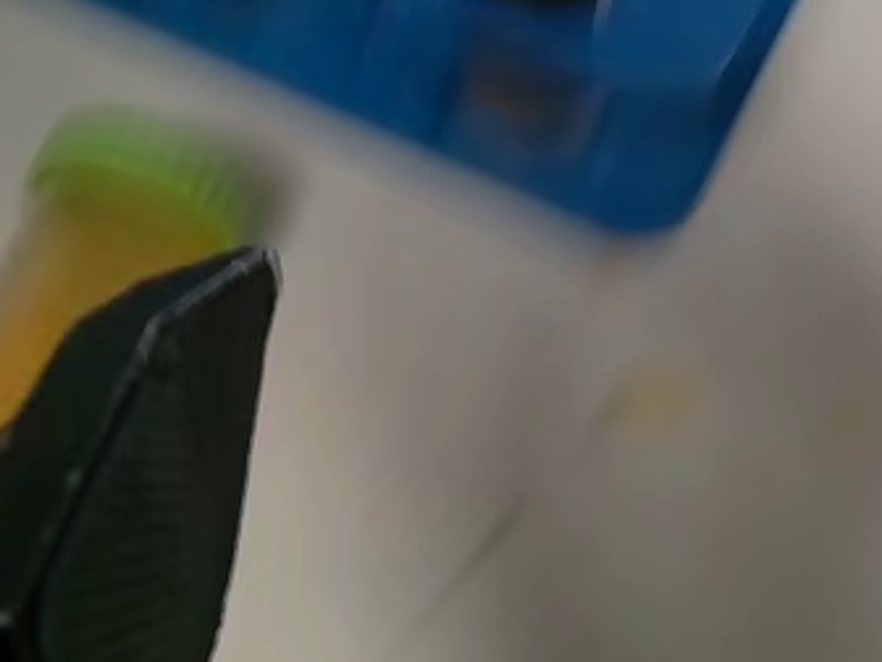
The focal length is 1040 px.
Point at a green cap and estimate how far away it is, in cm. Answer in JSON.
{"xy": [108, 151], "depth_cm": 18.6}
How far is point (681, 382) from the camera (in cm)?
18.4
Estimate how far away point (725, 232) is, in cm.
20.2
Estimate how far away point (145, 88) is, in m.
0.215
